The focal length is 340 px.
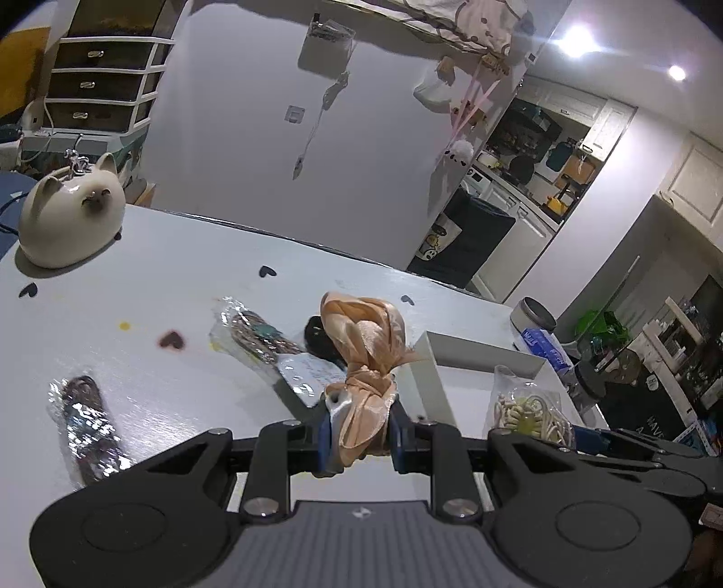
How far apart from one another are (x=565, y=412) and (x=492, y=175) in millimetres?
2587

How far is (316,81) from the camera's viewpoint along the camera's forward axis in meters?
0.845

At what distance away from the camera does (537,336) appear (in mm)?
645

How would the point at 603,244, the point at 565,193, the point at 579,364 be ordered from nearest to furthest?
the point at 579,364 → the point at 603,244 → the point at 565,193

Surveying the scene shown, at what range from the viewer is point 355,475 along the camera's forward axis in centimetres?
32.4

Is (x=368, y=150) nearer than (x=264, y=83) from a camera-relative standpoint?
No

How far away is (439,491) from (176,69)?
121.6 centimetres

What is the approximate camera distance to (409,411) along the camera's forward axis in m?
0.423

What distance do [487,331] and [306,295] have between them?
1.288ft

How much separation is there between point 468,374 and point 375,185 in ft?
2.871

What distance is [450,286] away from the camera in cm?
73.4

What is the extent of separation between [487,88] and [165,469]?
1308 millimetres

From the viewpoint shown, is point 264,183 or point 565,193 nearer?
point 264,183

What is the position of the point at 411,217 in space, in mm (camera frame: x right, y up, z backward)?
(203, 453, -1282)

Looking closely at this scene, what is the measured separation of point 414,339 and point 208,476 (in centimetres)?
48.6

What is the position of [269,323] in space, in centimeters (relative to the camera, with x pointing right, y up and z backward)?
(-11.7, 0.9, -42.3)

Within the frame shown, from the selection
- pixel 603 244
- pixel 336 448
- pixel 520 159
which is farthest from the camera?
pixel 520 159

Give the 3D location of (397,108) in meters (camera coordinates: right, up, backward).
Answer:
(0.126, 0.747, -0.952)

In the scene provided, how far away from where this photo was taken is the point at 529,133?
262.8 cm

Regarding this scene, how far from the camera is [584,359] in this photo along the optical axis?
1767 mm

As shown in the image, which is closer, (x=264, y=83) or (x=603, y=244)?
(x=264, y=83)

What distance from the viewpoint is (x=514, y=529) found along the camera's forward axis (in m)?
0.050

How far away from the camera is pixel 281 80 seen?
822 mm
